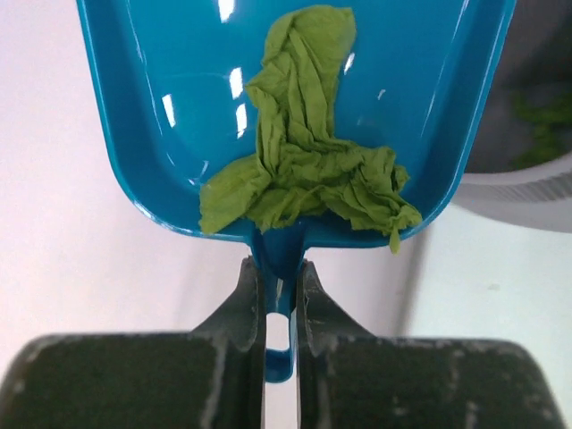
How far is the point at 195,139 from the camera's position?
0.435 ft

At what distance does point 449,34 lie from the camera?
0.111m

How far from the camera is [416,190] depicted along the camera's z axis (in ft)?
0.414

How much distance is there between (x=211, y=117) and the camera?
130 mm

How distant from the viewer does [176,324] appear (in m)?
0.364

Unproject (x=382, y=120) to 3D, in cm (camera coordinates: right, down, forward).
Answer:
(3.4, -3.5, 12.7)

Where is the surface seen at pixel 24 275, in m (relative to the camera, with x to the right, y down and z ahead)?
(-0.232, 0.051, 0.303)

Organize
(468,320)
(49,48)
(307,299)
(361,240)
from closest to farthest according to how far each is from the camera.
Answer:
(307,299)
(361,240)
(49,48)
(468,320)

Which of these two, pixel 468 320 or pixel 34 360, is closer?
pixel 34 360

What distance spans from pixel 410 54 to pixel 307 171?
0.171 ft

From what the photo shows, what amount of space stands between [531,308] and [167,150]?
486mm

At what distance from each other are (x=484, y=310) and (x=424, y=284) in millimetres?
91

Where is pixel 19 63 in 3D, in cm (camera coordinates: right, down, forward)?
(-21.6, -12.3, 27.8)

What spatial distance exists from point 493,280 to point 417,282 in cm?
10.9

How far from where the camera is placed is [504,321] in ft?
1.487

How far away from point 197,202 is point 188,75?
4.6 cm

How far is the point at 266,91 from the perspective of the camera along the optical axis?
11.8cm

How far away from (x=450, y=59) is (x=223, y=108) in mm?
79

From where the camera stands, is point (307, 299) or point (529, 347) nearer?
point (307, 299)

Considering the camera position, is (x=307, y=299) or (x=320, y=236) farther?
(x=320, y=236)

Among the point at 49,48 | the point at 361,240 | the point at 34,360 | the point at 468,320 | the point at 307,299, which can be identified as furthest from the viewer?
the point at 468,320

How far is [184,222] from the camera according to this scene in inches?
4.90

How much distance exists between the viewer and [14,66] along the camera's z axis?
278 millimetres
